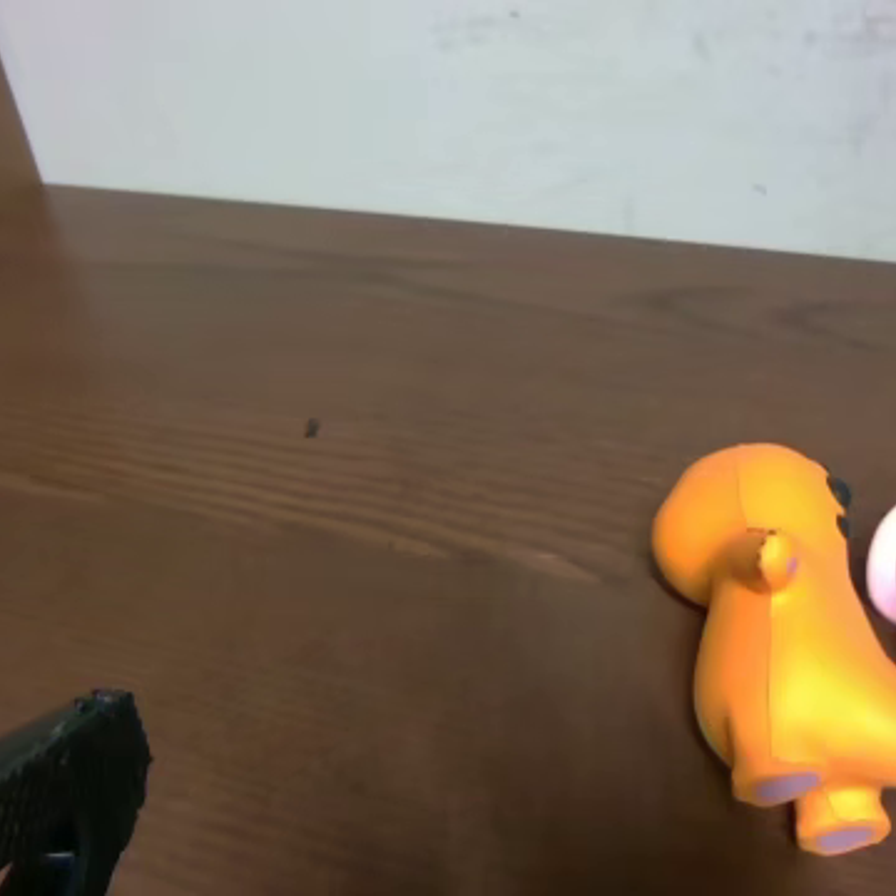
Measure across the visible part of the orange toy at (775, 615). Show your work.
Physical size ≈ 13.1 cm
Opposite edges: (719, 454), (856, 846)
Apparent size = sqrt((856 - 719)^2 + (846 - 454)^2) = 415 px
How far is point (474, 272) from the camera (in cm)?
55.2
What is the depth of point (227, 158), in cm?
63.5
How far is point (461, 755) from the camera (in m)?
0.26
